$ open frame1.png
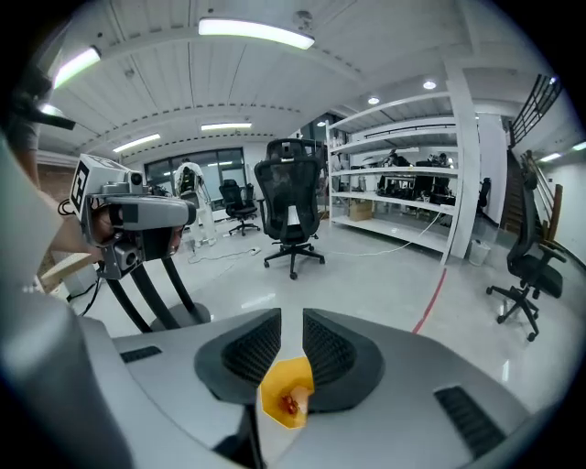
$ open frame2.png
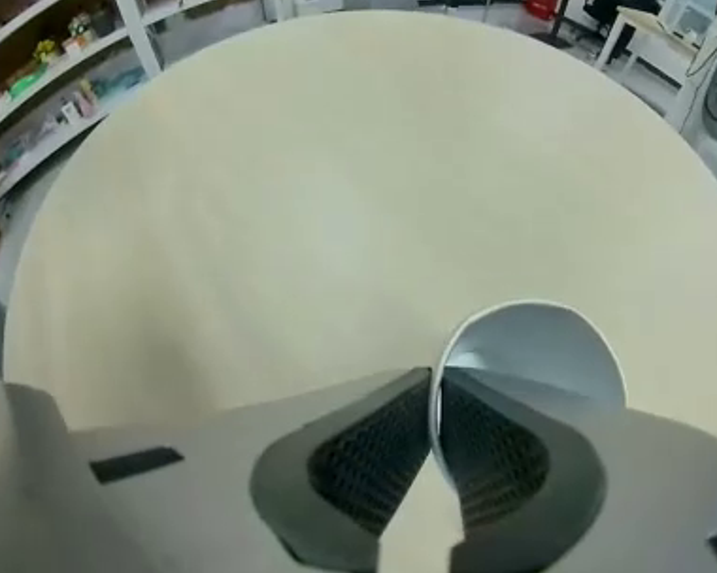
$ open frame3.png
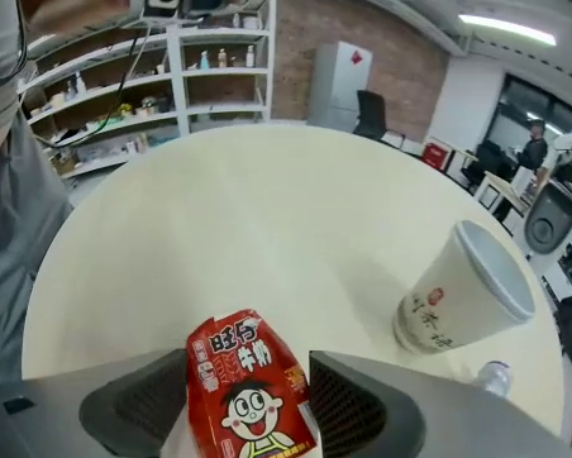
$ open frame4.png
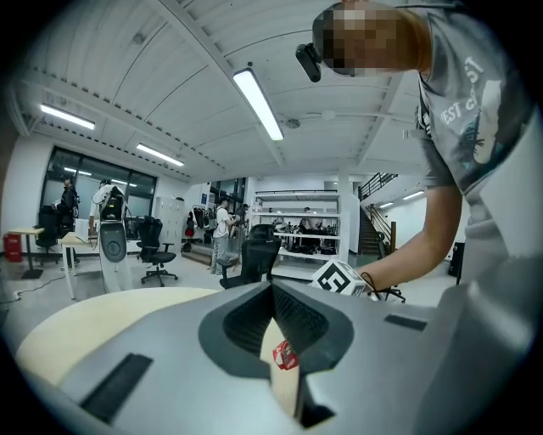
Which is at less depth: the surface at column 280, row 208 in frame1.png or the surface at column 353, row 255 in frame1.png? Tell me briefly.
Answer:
Should be the surface at column 280, row 208 in frame1.png.
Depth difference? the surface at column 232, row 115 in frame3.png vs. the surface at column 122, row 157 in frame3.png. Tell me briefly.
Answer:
Roughly 30.5 in.
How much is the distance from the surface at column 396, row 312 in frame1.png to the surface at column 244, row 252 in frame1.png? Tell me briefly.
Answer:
Straight line: 76.1 in.
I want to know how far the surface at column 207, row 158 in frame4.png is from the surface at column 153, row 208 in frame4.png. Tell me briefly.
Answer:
Estimated: 100.4 in.
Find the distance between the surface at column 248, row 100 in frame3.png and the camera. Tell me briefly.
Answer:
Looks like 97.9 in.
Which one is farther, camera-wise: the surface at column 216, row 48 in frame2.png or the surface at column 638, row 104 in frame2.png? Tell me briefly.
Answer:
Looks like the surface at column 216, row 48 in frame2.png.
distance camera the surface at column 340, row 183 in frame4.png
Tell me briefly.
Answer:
Its depth is about 113.7 in.
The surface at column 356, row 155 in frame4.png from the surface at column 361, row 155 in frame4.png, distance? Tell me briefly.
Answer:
That's roughly 7.2 in.
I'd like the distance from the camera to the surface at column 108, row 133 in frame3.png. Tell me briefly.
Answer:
Its depth is about 69.1 in.
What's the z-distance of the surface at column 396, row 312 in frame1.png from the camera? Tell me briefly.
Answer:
31.4 in.
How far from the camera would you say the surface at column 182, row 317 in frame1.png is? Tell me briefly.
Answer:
The surface at column 182, row 317 in frame1.png sits about 35.6 in away.
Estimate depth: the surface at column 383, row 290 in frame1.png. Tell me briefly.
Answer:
It's roughly 39.9 in from the lens.
